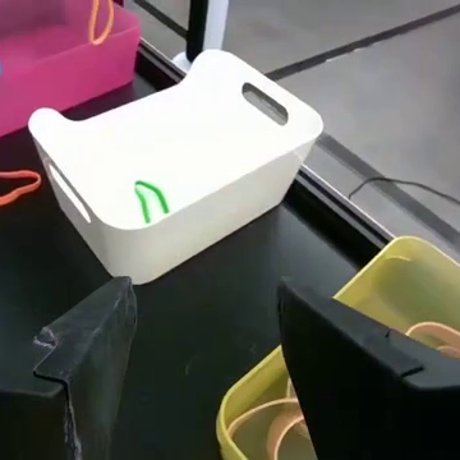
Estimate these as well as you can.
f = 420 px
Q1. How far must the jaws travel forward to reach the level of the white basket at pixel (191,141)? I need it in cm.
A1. Roughly 30.0 centimetres ahead of the tips.

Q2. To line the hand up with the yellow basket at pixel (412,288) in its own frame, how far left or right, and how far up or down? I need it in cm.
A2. Move the gripper 15.3 centimetres right and 8.3 centimetres down.

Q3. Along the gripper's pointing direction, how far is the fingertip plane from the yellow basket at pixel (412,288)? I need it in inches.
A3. About 6.1 inches, forward only.

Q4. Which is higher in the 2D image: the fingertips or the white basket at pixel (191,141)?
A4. The white basket at pixel (191,141) is higher in the 2D image.

